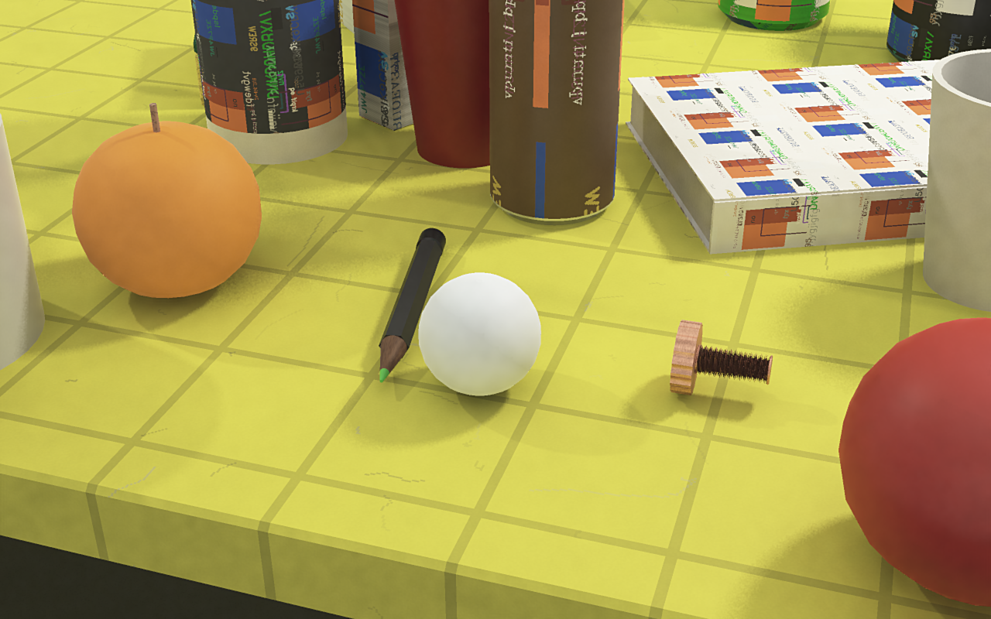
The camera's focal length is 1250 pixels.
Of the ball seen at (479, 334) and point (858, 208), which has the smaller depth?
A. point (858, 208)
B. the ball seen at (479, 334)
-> B.
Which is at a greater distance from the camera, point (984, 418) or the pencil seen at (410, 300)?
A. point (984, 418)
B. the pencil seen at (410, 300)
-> B.
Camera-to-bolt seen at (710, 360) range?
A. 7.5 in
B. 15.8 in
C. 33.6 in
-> B.
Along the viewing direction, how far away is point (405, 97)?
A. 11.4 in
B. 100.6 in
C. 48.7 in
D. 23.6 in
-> D.
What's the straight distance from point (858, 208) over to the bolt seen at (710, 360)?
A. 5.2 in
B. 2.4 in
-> A.
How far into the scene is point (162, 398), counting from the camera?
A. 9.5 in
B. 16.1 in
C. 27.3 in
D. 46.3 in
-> B.
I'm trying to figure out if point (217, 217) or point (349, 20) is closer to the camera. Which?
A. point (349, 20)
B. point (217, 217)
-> B.
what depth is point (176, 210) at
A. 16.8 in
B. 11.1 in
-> A.
